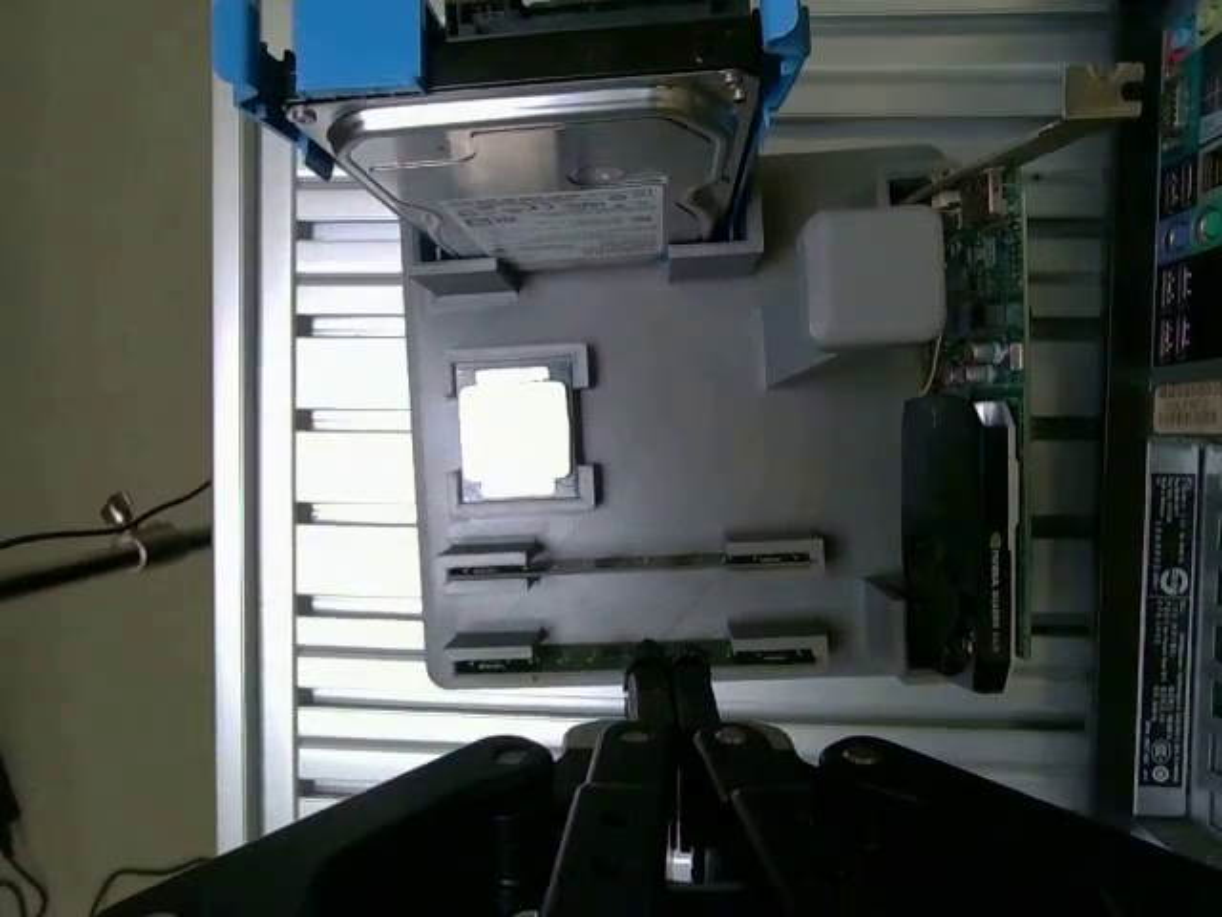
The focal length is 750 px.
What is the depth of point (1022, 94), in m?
0.293
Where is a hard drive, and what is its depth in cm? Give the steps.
Pixel: (575, 172)
Edges: (371, 189), (748, 160)
Size in the image = sqrt((748 - 371)^2 + (189 - 160)^2) = 378 px
Physical size: about 9.8 cm
Distance from the camera = focal length * physical size / size in the image = 750 * 9.8 / 378 = 19.4 cm
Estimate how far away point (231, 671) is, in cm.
32.2
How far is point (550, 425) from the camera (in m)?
0.287
